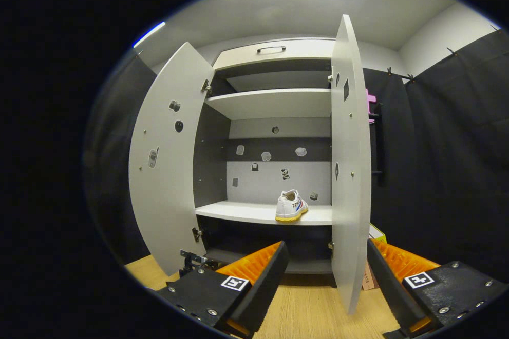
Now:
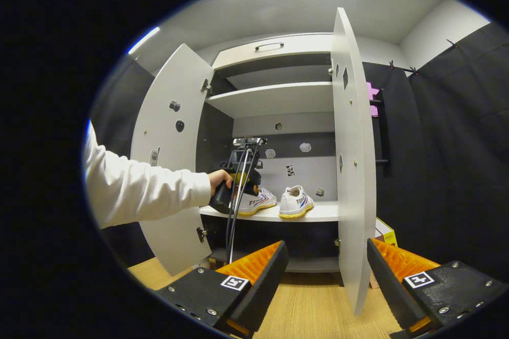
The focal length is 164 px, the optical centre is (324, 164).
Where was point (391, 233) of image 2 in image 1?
[382, 237]
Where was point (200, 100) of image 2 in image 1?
[200, 100]
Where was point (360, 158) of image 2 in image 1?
[358, 169]
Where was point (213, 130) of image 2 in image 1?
[211, 131]
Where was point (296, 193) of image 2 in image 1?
[292, 197]
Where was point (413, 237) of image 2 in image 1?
[405, 242]
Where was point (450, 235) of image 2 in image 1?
[440, 240]
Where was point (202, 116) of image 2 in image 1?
[201, 117]
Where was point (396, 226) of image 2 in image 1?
[387, 230]
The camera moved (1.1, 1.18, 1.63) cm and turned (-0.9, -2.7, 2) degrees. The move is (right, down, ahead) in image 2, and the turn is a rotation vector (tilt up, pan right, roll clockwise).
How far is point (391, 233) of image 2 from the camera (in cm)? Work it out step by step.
In image 1: (382, 237)
Lens distortion: too large to triangulate
Depth by eye: about 48.4 cm
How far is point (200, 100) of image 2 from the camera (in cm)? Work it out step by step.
In image 1: (200, 100)
Lens distortion: too large to triangulate
Depth by eye: about 42.1 cm
